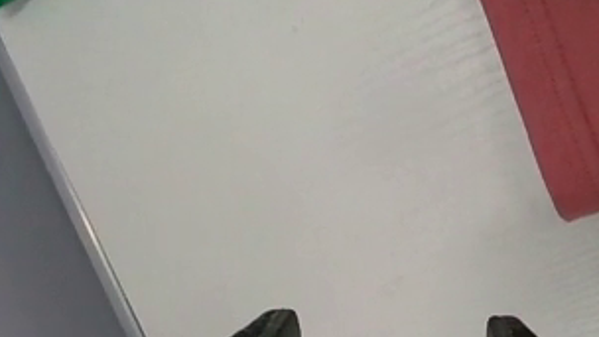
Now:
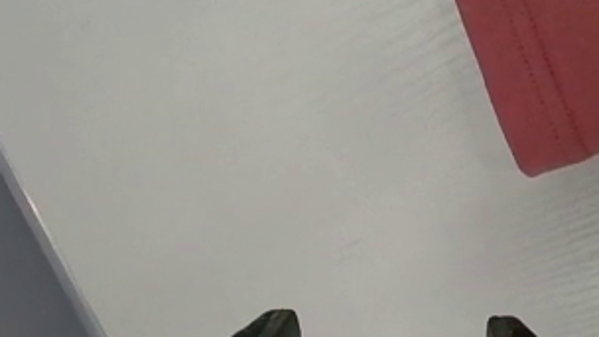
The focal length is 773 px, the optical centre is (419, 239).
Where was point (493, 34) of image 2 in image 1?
[536, 91]
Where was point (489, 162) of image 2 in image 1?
[528, 207]
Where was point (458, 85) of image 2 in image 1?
[501, 137]
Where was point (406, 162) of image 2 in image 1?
[451, 206]
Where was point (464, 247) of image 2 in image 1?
[502, 286]
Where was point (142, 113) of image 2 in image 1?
[205, 155]
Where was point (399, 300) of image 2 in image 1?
[439, 334]
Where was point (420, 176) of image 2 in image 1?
[463, 219]
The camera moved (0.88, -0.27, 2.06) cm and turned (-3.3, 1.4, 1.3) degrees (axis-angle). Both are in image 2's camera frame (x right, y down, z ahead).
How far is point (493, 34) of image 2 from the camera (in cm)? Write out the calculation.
Same point in image 1: (536, 91)
Lens distortion: small
Without the rotation = (536, 91) rotated by (3.3, -1.4, -1.3) degrees = (514, 42)
Disparity in x = 514 - 493 = 21 px
Pixels from centre = 514 - 419 = 95 px
Depth = (focal length × move right - pixels from centre × move ahead) / disparity = (773 × 0.88 - 95 × 2.06) / 21 = (680.24 - 195.7) / 21 = 484.54 / 21 = 23.1 cm
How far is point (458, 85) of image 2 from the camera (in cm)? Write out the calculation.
Same point in image 1: (501, 137)
Lens distortion: small
Without the rotation = (501, 137) rotated by (3.3, -1.4, -1.3) degrees = (480, 90)
Disparity in x = 480 - 458 = 22 px
Pixels from centre = 480 - 419 = 61 px
Depth = (focal length × move right - pixels from centre × move ahead) / disparity = (773 × 0.88 - 61 × 2.06) / 22 = (680.24 - 125.66) / 22 = 554.58 / 22 = 25.2 cm
